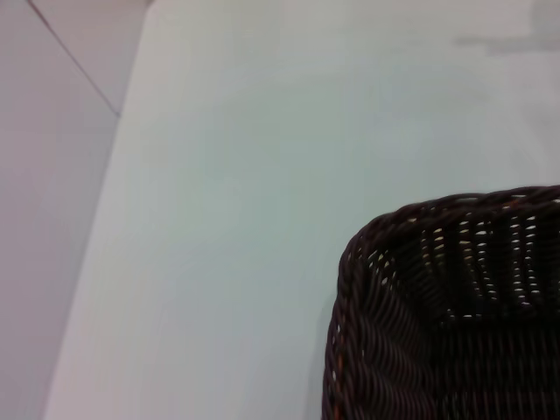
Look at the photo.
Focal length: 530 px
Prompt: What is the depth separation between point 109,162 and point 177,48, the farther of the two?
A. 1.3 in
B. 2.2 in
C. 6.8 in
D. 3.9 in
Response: D

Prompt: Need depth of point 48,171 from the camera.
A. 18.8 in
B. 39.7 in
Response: A

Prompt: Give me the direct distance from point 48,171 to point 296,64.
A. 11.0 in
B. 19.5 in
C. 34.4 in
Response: A

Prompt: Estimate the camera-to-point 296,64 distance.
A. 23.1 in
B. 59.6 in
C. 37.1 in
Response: A

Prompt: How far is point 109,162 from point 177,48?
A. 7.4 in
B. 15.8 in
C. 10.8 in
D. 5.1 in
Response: A

